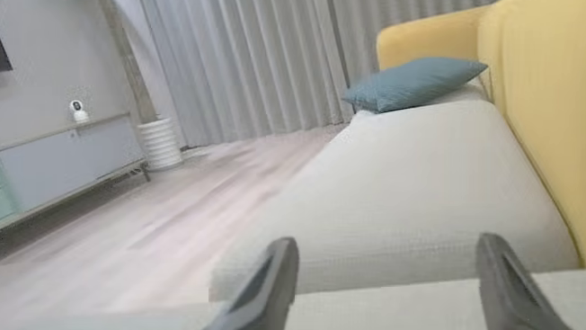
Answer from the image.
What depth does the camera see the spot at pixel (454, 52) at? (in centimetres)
~261 cm

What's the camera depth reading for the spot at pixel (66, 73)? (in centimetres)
~337 cm

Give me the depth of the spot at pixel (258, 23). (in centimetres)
~393 cm

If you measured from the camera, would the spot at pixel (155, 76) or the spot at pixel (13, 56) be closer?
the spot at pixel (13, 56)

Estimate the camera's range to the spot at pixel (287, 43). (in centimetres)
~389 cm

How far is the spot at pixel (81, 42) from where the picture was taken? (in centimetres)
~354 cm

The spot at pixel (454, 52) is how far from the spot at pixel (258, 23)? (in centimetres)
~186 cm

